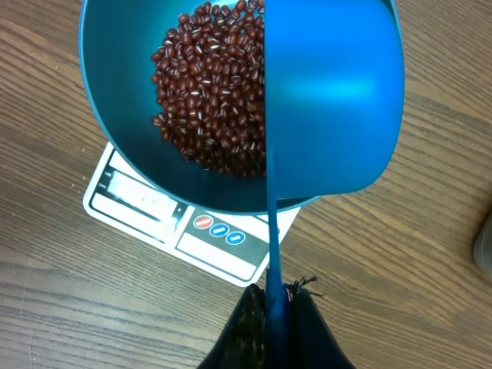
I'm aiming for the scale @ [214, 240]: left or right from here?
left

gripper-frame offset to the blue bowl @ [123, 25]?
Left: 9.4 centimetres; up: 7.5 centimetres; forward: 13.6 centimetres.

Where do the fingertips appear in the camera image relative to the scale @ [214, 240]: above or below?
Below.

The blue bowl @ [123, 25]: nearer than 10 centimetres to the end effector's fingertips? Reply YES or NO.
NO.

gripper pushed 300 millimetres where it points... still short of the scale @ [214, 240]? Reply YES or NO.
NO.

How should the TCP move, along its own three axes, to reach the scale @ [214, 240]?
Left: 5.9 centimetres; down: 8.3 centimetres; forward: 15.3 centimetres.

